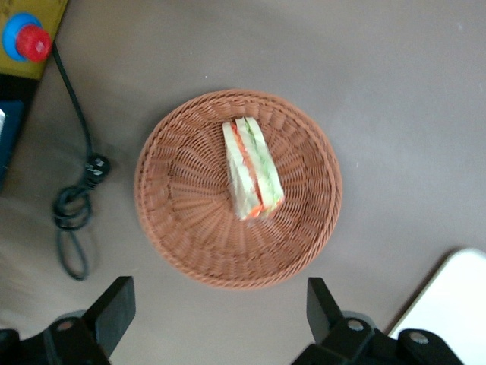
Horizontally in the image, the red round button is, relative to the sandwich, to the left.
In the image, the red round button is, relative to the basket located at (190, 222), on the left.
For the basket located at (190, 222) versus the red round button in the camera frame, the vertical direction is down.
